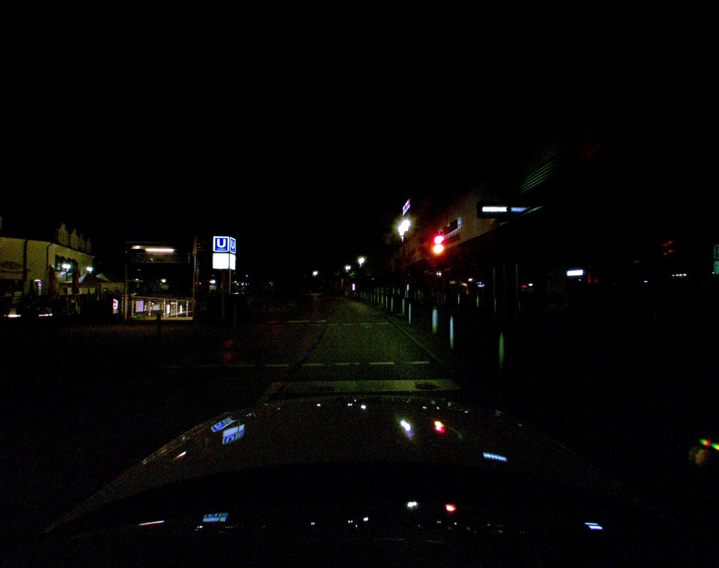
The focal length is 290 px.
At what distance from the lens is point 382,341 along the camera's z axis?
8016mm

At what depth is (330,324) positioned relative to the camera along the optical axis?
38.5 feet

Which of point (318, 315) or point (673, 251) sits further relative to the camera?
point (318, 315)

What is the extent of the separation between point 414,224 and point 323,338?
16313mm

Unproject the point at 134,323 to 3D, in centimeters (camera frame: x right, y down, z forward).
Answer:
(-941, 163, 1200)

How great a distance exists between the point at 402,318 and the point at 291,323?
491 centimetres

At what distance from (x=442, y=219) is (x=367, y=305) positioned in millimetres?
10660

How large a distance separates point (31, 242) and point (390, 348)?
147 feet

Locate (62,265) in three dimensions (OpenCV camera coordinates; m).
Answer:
(-38.59, -2.40, 37.16)

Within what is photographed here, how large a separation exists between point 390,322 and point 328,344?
16.0 feet

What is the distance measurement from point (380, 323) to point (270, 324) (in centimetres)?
474

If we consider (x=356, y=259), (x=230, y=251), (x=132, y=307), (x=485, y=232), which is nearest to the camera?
(x=485, y=232)

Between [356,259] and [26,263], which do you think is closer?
[26,263]

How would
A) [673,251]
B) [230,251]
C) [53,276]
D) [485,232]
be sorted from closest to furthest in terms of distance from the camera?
[673,251], [485,232], [230,251], [53,276]

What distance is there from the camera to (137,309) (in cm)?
1341

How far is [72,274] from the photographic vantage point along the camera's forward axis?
108 feet

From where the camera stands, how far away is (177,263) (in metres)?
12.8

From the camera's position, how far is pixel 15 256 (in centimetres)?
3054

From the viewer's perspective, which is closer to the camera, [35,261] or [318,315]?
[318,315]

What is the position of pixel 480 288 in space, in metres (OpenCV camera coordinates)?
(5.81, 0.22, 13.90)

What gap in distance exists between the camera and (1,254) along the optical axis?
2969 centimetres

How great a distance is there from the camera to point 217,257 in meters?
12.9

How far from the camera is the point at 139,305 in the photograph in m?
13.6
